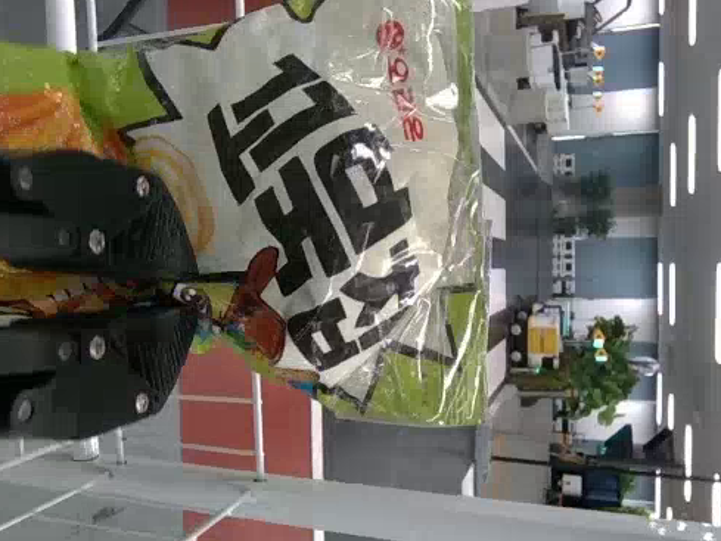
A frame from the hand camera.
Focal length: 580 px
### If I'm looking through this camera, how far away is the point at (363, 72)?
Its depth is about 178 mm.

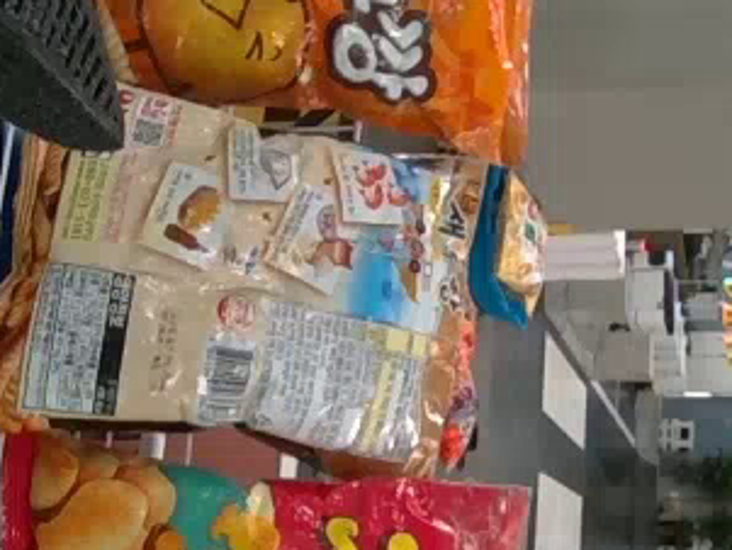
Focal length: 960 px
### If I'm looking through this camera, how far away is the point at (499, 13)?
Its depth is about 475 mm.

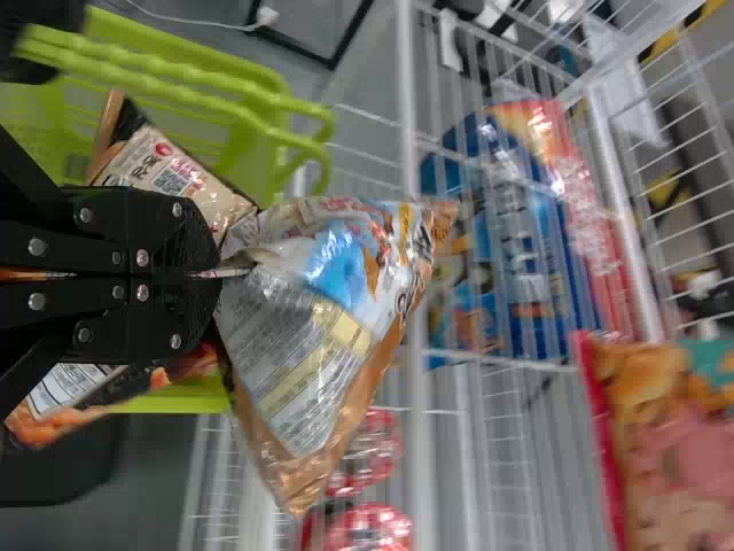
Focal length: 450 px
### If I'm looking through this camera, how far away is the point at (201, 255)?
Its depth is about 163 mm.

